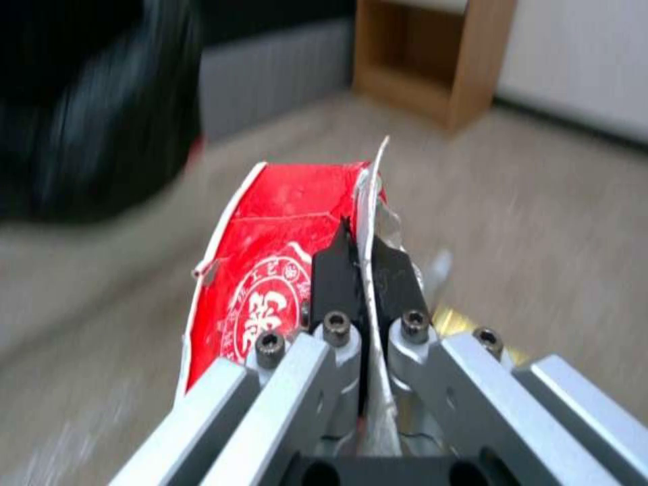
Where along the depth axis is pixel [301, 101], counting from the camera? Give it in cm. 114.1 centimeters
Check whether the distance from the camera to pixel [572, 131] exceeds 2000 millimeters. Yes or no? no
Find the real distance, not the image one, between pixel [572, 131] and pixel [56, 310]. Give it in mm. 1408 millimeters
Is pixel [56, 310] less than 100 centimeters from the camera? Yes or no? yes
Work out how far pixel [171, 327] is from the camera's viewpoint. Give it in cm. 56.9 centimeters
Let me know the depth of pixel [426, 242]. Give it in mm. 751 millimeters
